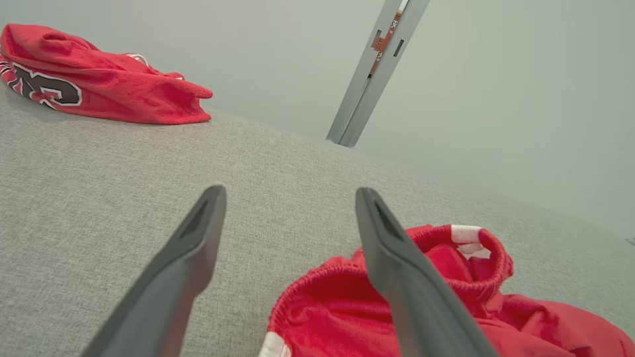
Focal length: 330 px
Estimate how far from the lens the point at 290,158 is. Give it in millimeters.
365 mm
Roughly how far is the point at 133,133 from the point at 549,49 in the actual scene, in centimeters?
81.0 cm
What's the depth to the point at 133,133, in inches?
11.6 in
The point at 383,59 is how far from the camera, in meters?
0.695 m
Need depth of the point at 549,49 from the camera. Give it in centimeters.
70.8 cm
